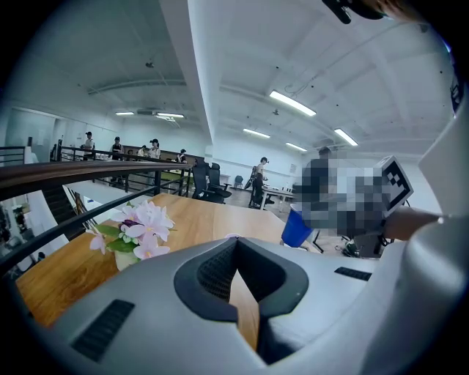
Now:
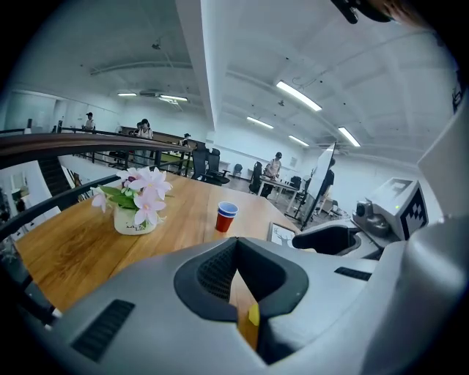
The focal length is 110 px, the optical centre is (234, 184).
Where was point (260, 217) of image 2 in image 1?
[269, 236]
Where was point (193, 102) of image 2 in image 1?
[190, 118]
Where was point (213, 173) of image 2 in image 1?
[214, 188]
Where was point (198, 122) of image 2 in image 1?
[196, 137]
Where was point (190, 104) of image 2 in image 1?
[187, 120]
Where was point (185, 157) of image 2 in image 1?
[186, 173]
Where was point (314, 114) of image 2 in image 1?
[309, 119]
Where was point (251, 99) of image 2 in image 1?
[246, 111]
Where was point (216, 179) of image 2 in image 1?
[218, 194]
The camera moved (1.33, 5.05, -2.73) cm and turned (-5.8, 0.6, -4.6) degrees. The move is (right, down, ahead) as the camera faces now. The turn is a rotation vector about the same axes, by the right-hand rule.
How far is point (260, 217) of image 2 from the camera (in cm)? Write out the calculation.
Same point in image 1: (269, 236)
Lens distortion: small
With the camera's turn undone = (269, 236) rotated by (5.8, -0.6, 4.6) degrees = (263, 225)
Disparity in y = 225 − 217 = 8 px, too small to triangulate
Depth ≈ 60.9 cm
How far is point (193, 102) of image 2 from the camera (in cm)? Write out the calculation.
Same point in image 1: (190, 118)
Lens distortion: too large to triangulate
Depth ≈ 431.7 cm
